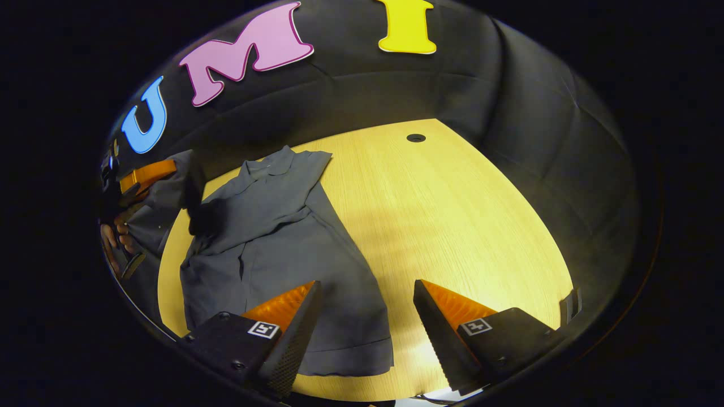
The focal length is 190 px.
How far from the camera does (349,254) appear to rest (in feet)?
0.88

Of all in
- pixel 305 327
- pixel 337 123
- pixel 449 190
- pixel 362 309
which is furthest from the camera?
pixel 337 123

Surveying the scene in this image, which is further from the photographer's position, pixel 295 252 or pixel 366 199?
pixel 366 199

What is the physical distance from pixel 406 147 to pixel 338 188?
22.9cm

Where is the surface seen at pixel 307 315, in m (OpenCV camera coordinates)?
(-0.036, 0.080, 0.095)

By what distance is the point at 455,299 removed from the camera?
0.322 ft

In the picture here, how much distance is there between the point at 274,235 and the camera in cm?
31.7

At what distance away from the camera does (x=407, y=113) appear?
529 mm

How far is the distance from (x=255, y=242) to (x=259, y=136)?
397 mm

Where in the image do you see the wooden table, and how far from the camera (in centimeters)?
[452,215], 28.7 centimeters

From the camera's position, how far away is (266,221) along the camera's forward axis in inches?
13.02

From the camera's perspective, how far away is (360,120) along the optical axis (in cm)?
52.7

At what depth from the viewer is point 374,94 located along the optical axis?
1.421 ft

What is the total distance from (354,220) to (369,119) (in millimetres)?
416

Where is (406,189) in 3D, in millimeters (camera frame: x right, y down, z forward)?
(86, -43, 350)

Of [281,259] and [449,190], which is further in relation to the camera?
[449,190]

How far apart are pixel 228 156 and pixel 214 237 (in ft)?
1.18

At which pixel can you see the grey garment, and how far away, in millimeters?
[271, 237], 313 millimeters

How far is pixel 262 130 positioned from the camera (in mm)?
454
